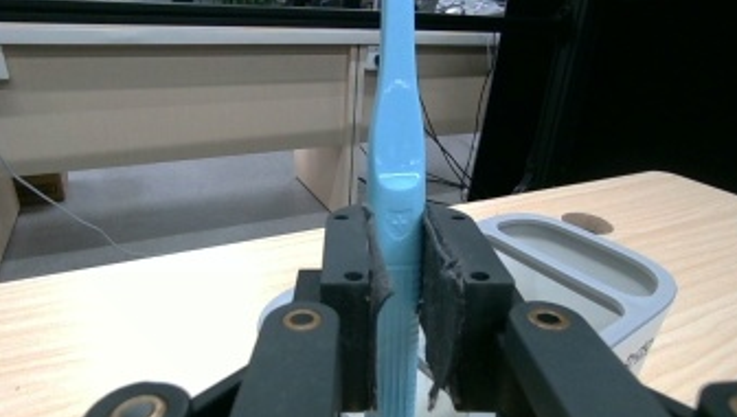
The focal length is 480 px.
What's the distance from my viewpoint to the toothbrush seen at (x=393, y=167)? I need it in cm. 9
Determine whether the spot at pixel (x=248, y=211) is positioned farther from the camera than the spot at pixel (x=200, y=286). Yes
between the spot at pixel (x=356, y=213) and the spot at pixel (x=126, y=148) which is further from camera spot at pixel (x=126, y=148)
How far off is the spot at pixel (x=402, y=246) from whoever took this picture? I need it in cm. 10
The spot at pixel (x=18, y=31) and the spot at pixel (x=101, y=185): which is further from the camera? spot at pixel (x=101, y=185)
The spot at pixel (x=402, y=246) from the spot at pixel (x=101, y=185), distance? I need it in cm. 220
